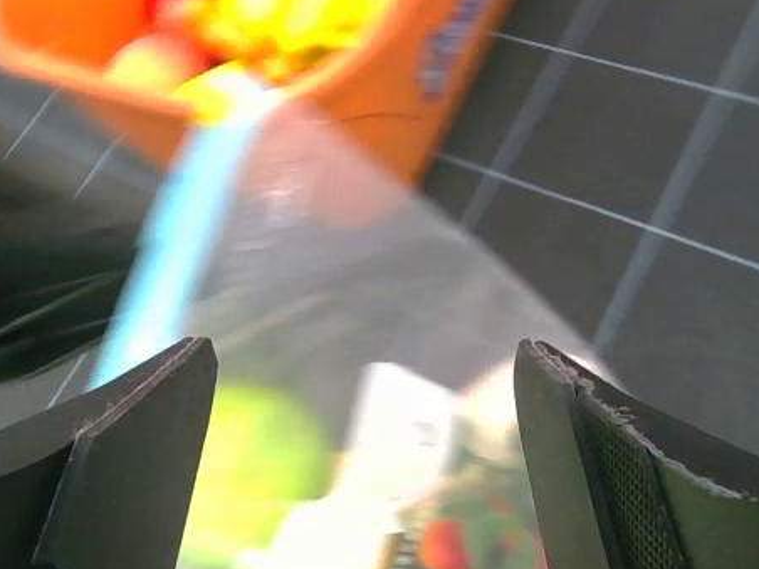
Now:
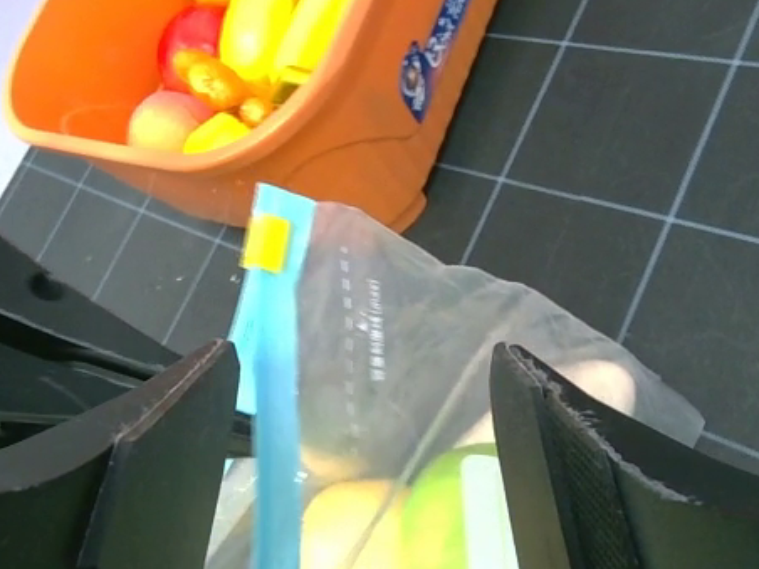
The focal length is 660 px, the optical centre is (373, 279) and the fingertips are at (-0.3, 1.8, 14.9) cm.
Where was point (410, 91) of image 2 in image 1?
[421, 73]
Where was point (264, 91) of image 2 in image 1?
[279, 49]
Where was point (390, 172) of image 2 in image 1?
[392, 150]
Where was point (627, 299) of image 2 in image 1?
[607, 299]
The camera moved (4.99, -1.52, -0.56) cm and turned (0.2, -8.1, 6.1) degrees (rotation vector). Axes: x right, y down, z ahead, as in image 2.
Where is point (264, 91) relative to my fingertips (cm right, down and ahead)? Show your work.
Same point in image 1: (279, 49)
Lens distortion: small
Corrected for the turn = (279, 49) rotated by (-0.2, 8.1, -6.1) degrees = (349, 61)
Shift in x = 349 − 264 = 85 px
Pixels from centre = 349 − 373 = -24 px
Depth = (focal length × move right − pixels from centre × move ahead) / shift = (660 × 4.99 − (-24) × (-0.56)) / 85 = (3293.4 − 13.44) / 85 = 3279.96 / 85 = 38.6 cm
Right of the camera = (x − centre x) × depth / focal length = (264 − 373) × 38.6 / 660 = -6.4 cm
Down from the camera = (y − centre y) × depth / focal length = (91 − 279) × 38.6 / 660 = -11.0 cm
Offset = (right, down, depth) − fingertips = (-6.4, -11.0, 38.6) − (-0.3, 1.8, 14.9) = (-6.1, -12.8, 23.7) cm
Between the fingers? no
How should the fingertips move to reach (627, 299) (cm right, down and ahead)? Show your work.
Same point in image 1: (607, 299)
Lens distortion: small
Corrected for the turn = (607, 299) rotated by (-0.2, 8.1, -6.1) degrees = (719, 271)
Shift in x = 719 − 627 = 92 px
Pixels from centre = 719 − 373 = 346 px
Depth = (focal length × move right − pixels from centre × move ahead) / shift = (660 × 4.99 − 346 × (-0.56)) / 92 = (3293.4 − (-193.76)) / 92 = 3487.16 / 92 = 37.9 cm
Right of the camera = (x − centre x) × depth / focal length = (627 − 373) × 37.9 / 660 = 14.6 cm
Down from the camera = (y − centre y) × depth / focal length = (299 − 279) × 37.9 / 660 = 1.1 cm
Offset = (right, down, depth) − fingertips = (14.6, 1.1, 37.9) − (-0.3, 1.8, 14.9) = (14.9, -0.7, 23.0) cm
Between the fingers? no
